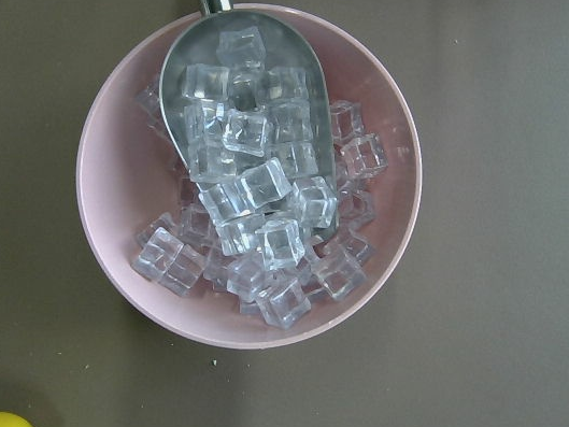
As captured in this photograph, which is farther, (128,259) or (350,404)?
(350,404)

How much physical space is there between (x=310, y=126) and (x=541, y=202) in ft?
0.648

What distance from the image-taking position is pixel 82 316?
0.378 meters

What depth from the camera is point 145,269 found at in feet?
1.012

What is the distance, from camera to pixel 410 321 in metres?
0.370

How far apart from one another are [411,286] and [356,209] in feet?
0.271

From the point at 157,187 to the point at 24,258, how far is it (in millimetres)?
128

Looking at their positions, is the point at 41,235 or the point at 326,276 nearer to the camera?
the point at 326,276

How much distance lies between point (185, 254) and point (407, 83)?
8.31 inches

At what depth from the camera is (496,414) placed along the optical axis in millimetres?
364

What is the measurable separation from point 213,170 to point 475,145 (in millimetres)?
205

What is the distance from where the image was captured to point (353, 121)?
1.078ft

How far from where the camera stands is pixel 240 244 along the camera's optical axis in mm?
294

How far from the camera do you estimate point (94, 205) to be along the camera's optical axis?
294 mm

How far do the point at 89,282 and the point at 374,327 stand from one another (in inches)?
8.63

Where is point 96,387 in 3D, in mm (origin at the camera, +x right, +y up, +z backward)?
(-143, -132, -374)

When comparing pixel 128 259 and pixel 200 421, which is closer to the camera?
pixel 128 259

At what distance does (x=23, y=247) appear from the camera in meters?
0.383

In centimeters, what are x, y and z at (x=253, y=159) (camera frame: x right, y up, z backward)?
(-1.8, 3.2, -29.3)

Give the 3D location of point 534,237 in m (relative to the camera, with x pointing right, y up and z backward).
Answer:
(0.183, -0.017, -0.371)

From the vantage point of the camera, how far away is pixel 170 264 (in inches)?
12.26
